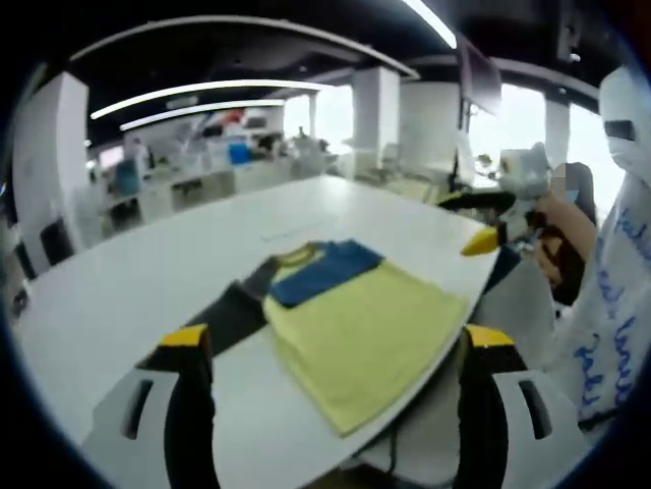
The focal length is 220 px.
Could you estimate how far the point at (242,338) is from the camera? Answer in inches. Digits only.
13.2
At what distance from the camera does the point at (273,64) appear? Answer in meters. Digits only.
3.450
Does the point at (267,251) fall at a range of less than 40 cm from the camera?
No.
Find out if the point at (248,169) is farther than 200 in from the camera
No.
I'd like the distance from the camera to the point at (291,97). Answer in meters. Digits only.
5.570
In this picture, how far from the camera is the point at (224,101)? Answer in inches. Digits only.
187.2
